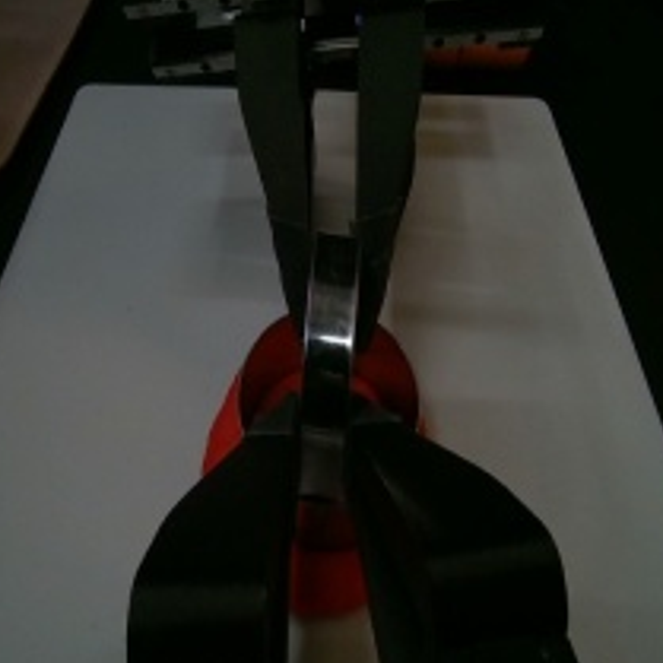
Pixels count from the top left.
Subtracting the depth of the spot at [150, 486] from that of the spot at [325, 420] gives -31 millimetres.
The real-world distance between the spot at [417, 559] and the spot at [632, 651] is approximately 106 millimetres.
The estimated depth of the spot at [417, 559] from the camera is 77 millimetres.
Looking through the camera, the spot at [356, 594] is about 135 millimetres away.
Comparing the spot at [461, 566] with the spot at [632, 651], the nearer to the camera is the spot at [461, 566].
